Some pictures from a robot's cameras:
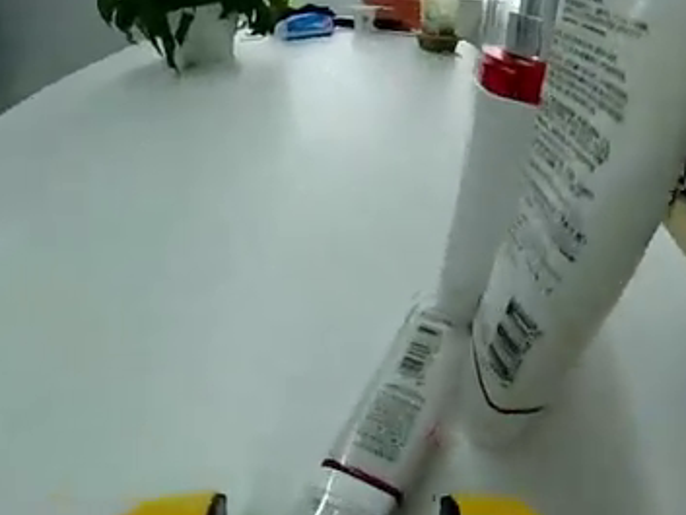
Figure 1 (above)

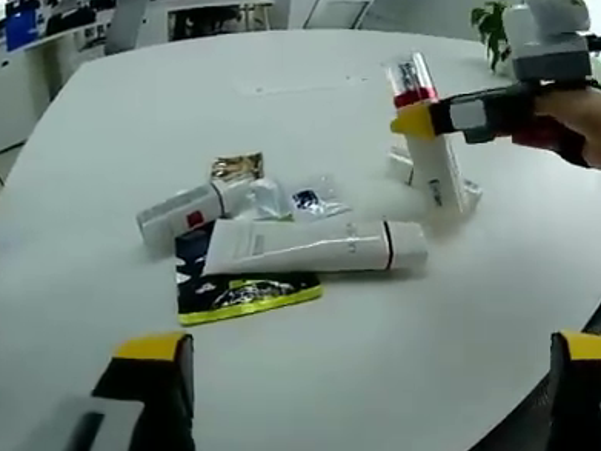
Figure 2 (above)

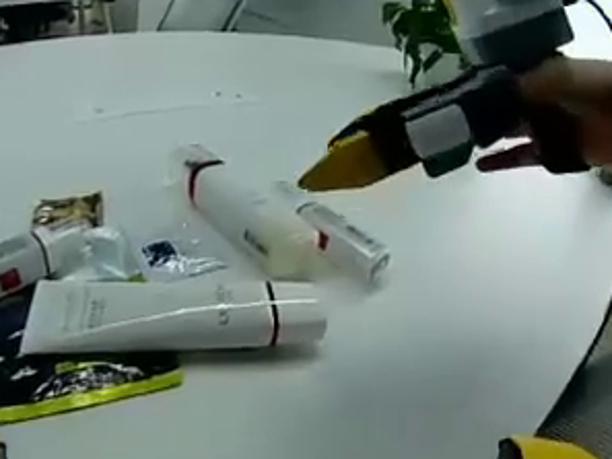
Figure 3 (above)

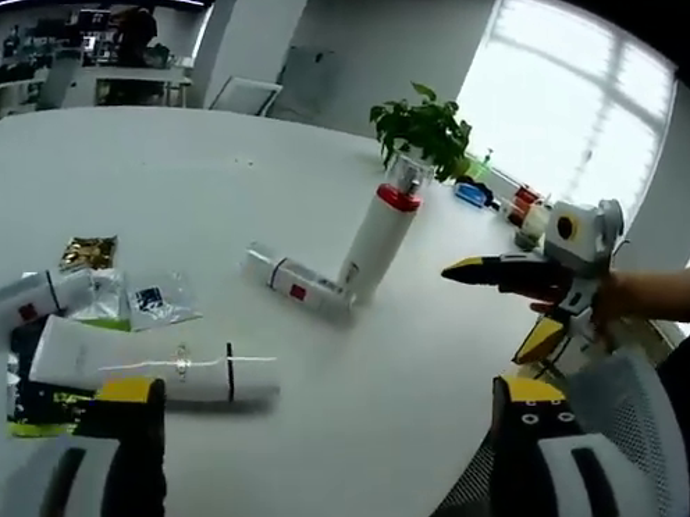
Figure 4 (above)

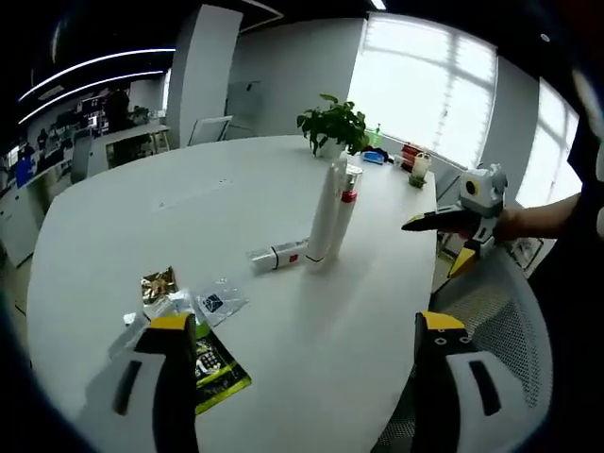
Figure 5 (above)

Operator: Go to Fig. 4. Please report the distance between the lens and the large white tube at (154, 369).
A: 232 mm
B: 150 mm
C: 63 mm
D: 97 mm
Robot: B
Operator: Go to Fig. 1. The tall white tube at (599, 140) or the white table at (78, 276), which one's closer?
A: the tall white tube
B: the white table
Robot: A
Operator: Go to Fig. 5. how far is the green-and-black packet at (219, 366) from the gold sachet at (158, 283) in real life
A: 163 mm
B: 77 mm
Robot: A
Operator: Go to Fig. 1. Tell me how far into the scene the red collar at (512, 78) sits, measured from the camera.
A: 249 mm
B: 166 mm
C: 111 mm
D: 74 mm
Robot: C
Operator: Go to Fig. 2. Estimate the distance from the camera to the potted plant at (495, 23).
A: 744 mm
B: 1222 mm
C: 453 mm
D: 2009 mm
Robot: A
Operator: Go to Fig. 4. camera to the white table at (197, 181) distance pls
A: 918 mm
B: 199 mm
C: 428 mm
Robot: C
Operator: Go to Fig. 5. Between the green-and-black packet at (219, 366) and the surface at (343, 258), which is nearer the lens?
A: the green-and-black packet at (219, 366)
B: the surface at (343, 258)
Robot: A
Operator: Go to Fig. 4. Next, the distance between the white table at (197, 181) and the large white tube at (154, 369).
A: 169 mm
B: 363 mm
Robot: B
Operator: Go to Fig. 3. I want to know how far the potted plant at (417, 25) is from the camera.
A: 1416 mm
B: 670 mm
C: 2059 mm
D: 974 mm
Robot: D
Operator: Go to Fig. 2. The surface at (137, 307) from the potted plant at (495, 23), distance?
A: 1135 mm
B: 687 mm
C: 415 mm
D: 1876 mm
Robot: A
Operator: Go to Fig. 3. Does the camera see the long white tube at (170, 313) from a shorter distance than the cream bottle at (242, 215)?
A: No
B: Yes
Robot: B
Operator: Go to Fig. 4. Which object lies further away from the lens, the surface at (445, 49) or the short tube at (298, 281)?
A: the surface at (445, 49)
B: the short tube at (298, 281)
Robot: A
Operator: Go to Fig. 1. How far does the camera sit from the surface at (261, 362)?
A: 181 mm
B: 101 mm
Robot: A
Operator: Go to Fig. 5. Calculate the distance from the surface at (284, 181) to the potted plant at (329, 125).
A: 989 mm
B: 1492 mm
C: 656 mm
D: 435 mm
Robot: D
